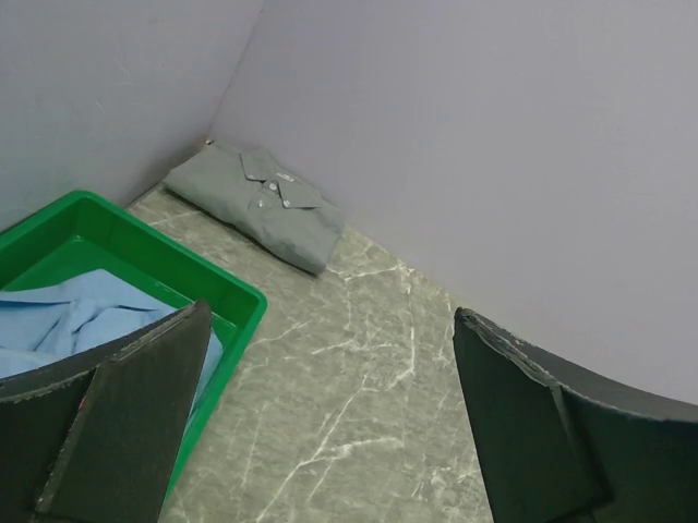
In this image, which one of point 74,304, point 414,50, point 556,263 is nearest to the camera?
point 74,304

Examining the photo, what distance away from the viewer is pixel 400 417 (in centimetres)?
58.7

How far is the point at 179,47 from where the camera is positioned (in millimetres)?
496

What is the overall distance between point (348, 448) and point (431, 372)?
0.744 ft

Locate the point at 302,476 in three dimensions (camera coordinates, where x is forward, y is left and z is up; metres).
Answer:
(0.455, 0.048, -0.228)

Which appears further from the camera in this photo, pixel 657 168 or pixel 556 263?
pixel 556 263

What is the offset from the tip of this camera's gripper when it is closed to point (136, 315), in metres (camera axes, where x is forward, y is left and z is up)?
(0.258, 0.196, -0.031)

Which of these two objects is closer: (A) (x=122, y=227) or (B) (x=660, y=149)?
(A) (x=122, y=227)

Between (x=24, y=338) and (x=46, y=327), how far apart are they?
17 millimetres

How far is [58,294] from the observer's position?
1.246ft

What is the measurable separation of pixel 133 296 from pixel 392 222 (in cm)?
51.8

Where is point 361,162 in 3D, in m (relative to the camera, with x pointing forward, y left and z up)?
(0.775, -0.026, 0.184)

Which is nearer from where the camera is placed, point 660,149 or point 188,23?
point 188,23

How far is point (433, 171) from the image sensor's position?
2.479ft

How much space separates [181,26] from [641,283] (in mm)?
858

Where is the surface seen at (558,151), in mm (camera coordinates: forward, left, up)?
(693, -346, 184)

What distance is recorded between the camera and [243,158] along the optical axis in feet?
2.410

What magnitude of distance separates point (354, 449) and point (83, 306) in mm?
336

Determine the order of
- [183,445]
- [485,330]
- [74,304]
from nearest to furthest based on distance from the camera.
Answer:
[485,330], [183,445], [74,304]

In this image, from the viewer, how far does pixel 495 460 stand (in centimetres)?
10.7

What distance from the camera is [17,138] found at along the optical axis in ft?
1.127

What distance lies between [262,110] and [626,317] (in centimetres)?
80.5

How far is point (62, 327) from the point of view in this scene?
1.196 ft

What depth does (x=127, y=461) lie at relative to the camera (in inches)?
3.75

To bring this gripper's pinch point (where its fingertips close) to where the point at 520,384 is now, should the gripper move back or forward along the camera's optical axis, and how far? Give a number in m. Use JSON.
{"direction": "back", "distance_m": 0.057}

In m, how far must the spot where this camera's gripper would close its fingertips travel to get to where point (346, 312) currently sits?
0.526

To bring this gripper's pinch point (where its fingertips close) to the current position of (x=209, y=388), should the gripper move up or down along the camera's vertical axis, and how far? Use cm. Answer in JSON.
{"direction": "down", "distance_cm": 10.0}
